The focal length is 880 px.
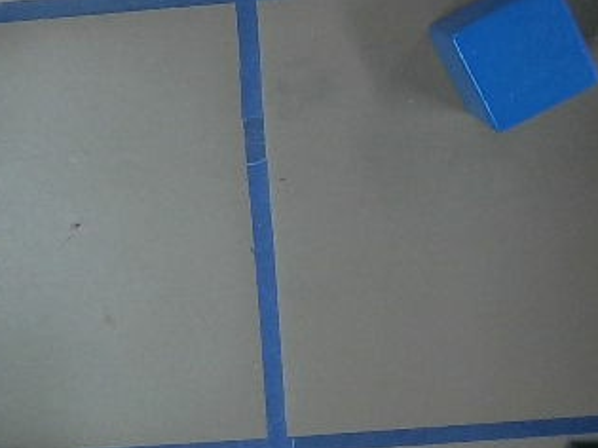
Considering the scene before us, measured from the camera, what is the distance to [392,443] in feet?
1.575

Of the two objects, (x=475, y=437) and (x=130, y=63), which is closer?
(x=130, y=63)

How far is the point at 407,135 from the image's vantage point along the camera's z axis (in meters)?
0.434

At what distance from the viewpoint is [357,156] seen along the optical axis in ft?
1.428

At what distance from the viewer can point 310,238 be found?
1.463ft

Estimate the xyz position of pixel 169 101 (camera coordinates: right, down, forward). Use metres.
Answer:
(-0.062, -0.059, 0.422)

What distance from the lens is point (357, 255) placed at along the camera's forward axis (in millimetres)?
450

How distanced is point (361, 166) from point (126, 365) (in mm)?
159

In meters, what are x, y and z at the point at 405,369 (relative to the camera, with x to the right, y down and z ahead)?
(0.054, 0.074, 0.469)

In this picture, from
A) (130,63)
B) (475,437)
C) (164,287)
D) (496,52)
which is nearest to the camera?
(496,52)

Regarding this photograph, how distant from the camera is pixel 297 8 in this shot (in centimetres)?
41.3

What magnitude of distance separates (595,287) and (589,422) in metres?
0.074

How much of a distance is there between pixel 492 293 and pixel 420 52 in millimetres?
128

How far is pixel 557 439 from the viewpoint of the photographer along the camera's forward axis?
485 mm

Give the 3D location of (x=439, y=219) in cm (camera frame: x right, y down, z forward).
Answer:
(6.9, -0.3, 44.7)

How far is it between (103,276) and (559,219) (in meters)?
0.229

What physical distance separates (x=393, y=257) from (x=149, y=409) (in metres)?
0.150

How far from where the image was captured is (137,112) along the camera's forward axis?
42.2 cm

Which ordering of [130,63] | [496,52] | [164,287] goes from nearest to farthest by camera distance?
[496,52], [130,63], [164,287]

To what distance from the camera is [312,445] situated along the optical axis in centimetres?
47.8

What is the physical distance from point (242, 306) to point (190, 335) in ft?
0.100

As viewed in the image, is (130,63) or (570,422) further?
(570,422)

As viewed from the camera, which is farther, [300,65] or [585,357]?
[585,357]
